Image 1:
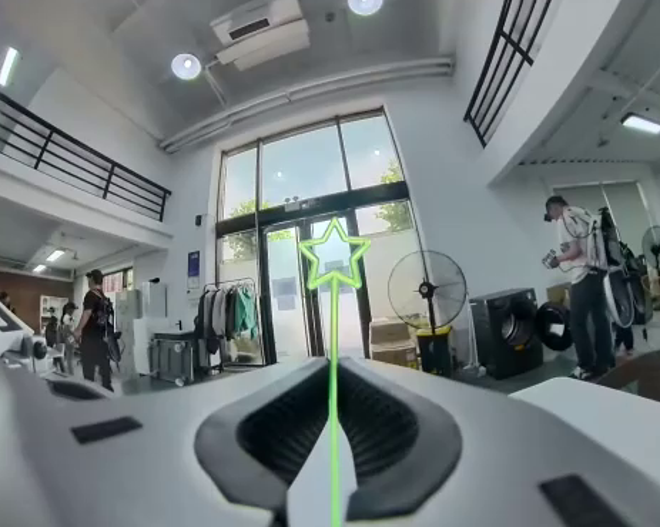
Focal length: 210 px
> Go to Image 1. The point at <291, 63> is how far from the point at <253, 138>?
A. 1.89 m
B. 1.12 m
A
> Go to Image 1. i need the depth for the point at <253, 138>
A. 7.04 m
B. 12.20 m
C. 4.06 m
C
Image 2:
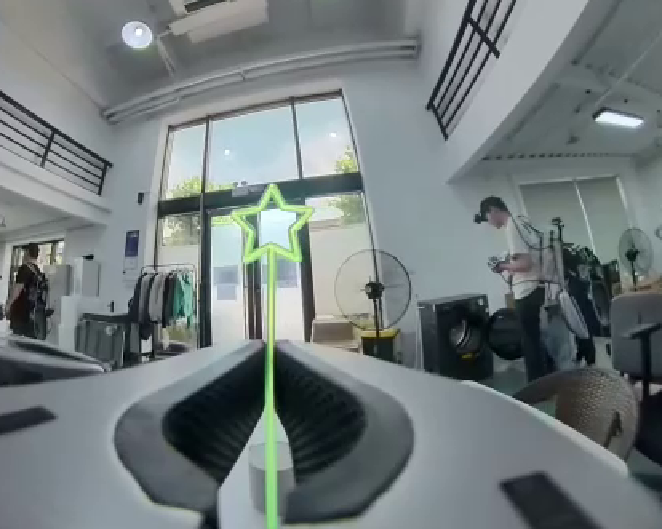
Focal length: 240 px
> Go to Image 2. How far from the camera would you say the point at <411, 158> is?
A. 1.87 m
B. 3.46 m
B
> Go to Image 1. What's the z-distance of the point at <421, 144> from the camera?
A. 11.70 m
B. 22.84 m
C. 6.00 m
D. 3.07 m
D
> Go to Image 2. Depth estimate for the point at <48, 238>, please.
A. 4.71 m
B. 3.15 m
B
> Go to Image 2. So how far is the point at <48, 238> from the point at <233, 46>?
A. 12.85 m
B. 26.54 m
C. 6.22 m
C
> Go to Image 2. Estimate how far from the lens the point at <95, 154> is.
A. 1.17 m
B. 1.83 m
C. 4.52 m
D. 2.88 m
D
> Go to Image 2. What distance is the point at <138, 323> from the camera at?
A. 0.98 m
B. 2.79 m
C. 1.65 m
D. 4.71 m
B
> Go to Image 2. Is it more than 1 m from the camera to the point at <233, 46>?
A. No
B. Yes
B
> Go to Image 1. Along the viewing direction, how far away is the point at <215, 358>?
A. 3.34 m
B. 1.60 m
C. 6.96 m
A
